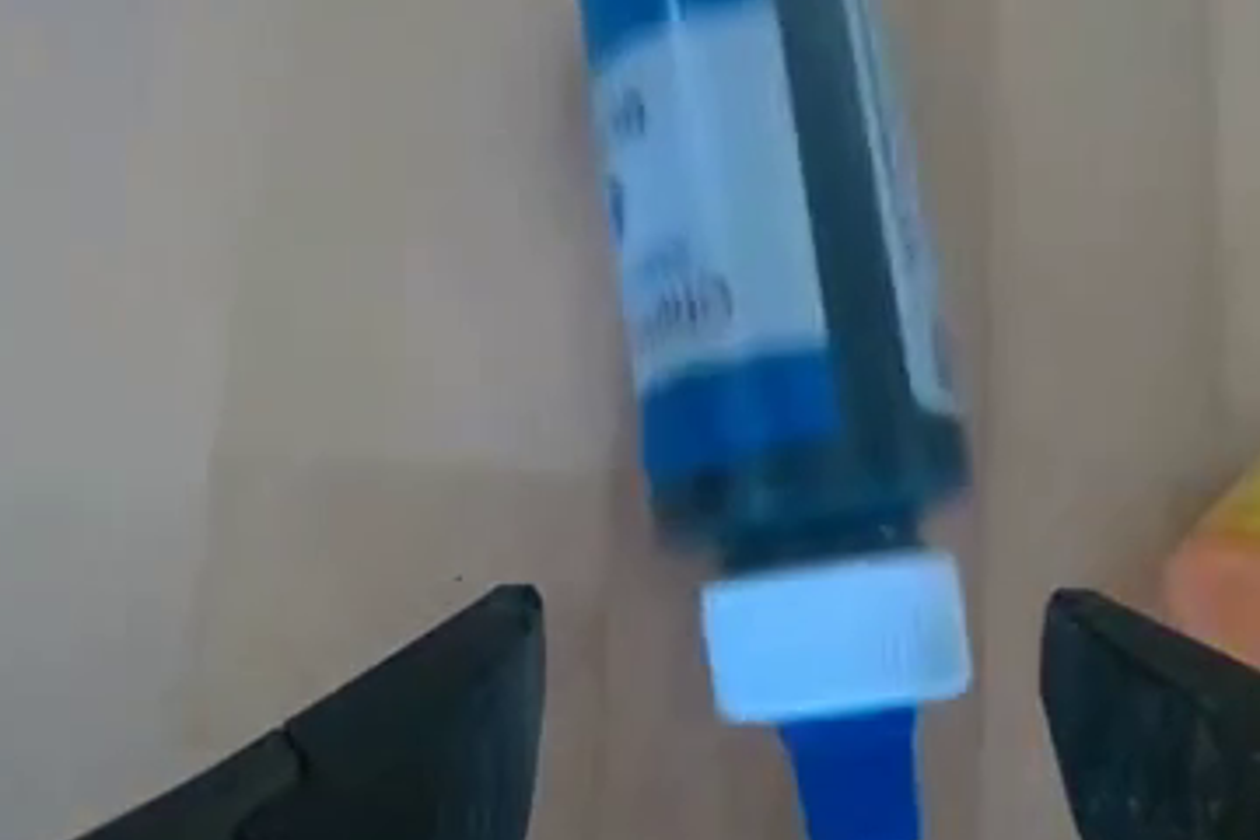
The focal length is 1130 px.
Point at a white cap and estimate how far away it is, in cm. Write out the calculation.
Position in the image: (838, 638)
Edge pixels: (707, 657), (964, 620)
Size in the image = √((964 − 707)² + (657 − 620)²) = 260 px
True size ≈ 2.6 cm
Depth = focal length × true size / size in the image = 1130 × 2.6 / 260 = 11.3 cm
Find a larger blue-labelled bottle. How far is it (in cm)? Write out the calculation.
Position in the image: (775, 257)
Edge pixels: (642, 422), (950, 377)
Size in the image = √((950 − 642)² + (422 − 377)²) = 311 px
True size ≈ 3.3 cm
Depth = focal length × true size / size in the image = 1130 × 3.3 / 311 = 12.0 cm
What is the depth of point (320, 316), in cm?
14.2
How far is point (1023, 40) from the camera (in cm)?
16.0
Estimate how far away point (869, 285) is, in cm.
11.6
